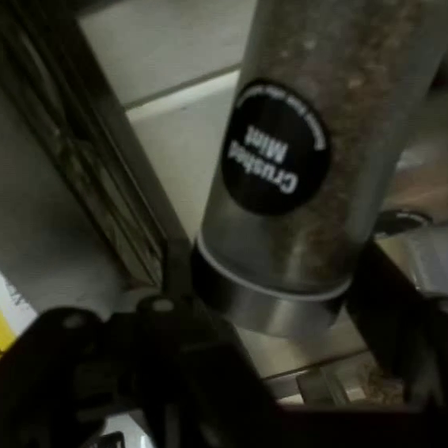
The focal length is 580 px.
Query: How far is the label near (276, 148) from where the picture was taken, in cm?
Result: 12.9
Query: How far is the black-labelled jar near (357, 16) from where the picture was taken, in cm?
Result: 11.3
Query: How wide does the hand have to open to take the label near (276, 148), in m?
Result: 0.025
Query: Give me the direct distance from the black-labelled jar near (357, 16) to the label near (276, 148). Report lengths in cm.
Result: 3.1
